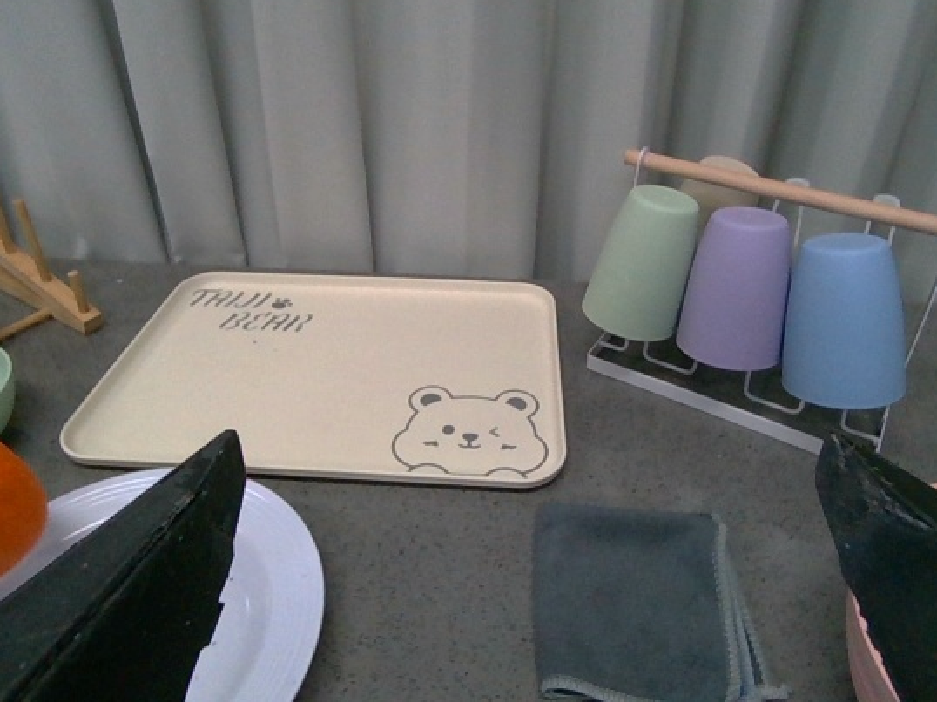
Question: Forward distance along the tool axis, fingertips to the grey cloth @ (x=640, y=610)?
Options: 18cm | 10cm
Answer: 18cm

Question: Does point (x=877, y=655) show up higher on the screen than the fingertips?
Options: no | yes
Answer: no

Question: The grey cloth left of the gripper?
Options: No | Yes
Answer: No

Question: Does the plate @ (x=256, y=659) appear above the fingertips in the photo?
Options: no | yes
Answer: no

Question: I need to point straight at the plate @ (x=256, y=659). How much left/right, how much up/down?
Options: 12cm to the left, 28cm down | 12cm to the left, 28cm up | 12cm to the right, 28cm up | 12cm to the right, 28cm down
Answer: 12cm to the left, 28cm down

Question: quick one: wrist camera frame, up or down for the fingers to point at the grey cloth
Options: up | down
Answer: down

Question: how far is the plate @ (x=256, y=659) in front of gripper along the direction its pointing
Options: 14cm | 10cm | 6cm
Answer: 14cm

